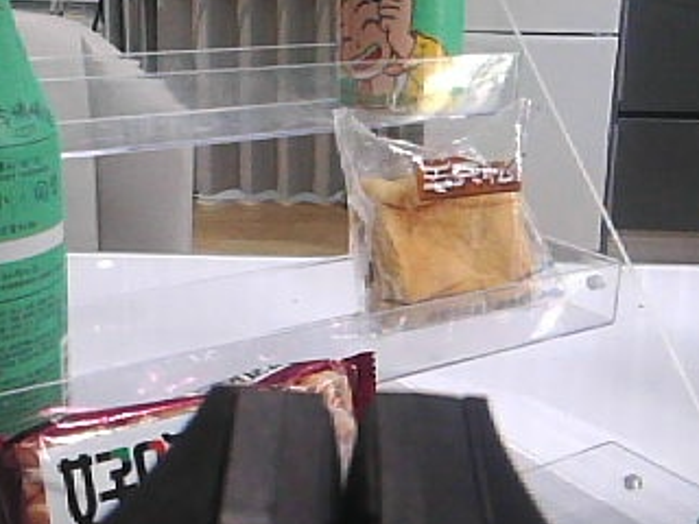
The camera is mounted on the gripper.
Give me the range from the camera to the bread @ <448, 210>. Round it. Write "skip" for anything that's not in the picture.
47 cm

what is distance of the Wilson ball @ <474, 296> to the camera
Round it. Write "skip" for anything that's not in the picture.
skip

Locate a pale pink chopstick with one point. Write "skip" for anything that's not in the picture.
skip

